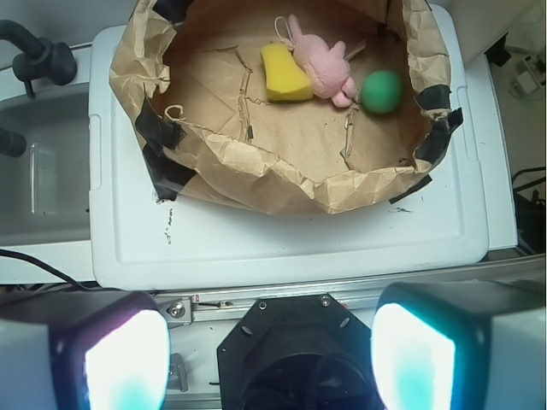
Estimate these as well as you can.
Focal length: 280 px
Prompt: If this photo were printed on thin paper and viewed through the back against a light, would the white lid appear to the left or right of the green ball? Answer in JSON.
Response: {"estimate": "right"}

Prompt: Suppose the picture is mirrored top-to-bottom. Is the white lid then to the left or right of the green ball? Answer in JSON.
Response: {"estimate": "left"}

